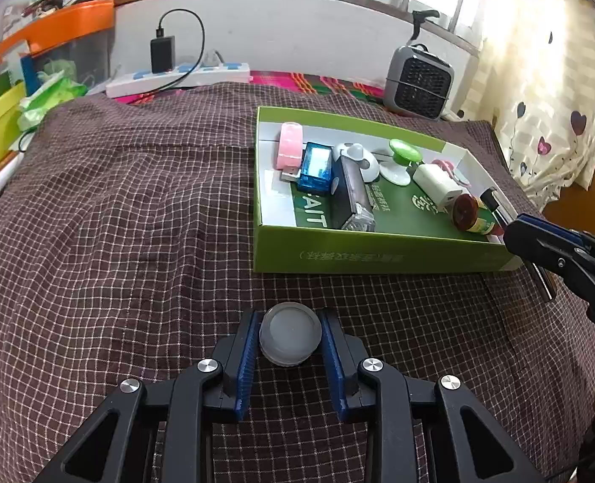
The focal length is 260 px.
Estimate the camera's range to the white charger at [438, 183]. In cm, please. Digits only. 20.3
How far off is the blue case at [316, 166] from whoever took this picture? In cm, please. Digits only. 18.1
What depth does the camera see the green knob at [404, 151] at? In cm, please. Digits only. 20.0
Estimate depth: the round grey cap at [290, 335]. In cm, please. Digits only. 10.3
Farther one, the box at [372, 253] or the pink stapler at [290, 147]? pink stapler
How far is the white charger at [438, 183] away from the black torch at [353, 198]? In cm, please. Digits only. 11.2
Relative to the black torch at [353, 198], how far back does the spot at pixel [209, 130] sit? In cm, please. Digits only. 7.6
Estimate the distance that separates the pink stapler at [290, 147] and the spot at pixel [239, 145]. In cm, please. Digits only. 5.9
